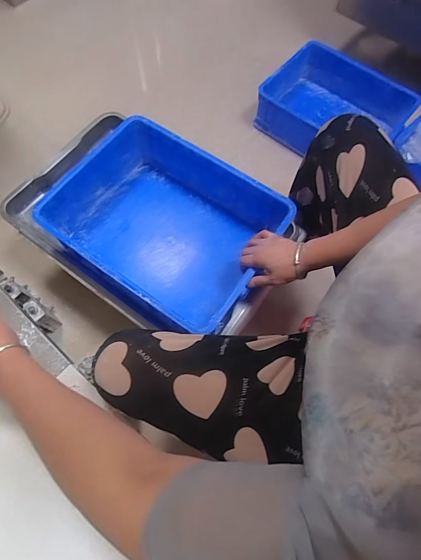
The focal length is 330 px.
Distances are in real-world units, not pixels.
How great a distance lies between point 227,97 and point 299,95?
0.263m

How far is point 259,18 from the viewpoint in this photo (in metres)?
1.510

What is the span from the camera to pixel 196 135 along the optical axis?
3.767 ft

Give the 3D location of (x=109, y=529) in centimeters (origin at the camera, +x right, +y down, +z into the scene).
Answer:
(-7.5, 18.4, 24.2)

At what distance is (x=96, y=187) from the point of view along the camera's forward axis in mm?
764

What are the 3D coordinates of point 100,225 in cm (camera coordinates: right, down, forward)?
(-26.1, -12.8, 78.2)

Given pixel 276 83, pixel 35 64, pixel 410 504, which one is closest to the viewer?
pixel 410 504

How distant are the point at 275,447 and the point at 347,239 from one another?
0.317m

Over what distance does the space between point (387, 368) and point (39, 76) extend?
1539 mm

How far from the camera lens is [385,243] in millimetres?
261

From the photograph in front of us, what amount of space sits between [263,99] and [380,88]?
0.413 meters

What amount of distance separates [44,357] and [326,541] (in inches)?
19.52

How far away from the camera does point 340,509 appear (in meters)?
0.152

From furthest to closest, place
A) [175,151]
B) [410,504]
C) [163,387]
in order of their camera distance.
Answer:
1. [175,151]
2. [163,387]
3. [410,504]

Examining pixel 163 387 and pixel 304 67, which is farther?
pixel 304 67

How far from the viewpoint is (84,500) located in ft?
0.849

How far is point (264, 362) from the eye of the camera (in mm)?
459

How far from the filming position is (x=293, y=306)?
952mm

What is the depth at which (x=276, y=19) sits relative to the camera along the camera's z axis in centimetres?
149.6

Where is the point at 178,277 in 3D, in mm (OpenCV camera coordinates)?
(-71, -5, 730)

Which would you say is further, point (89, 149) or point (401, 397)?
point (89, 149)

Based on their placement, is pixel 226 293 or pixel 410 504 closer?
pixel 410 504

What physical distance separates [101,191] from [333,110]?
2.948ft
